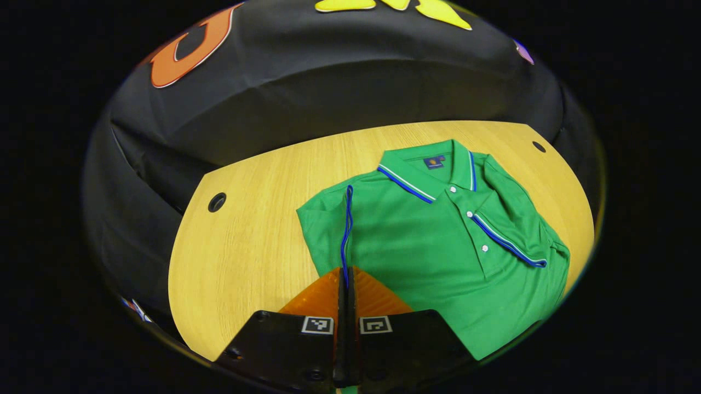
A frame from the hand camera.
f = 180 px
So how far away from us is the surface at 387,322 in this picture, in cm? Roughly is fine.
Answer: 6 cm
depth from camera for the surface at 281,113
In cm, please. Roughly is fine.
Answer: 29 cm
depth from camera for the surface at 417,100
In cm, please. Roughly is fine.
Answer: 29 cm
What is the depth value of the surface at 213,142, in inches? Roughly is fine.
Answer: 12 in
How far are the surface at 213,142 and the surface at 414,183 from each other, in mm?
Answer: 449 mm
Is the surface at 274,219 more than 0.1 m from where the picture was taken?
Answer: Yep
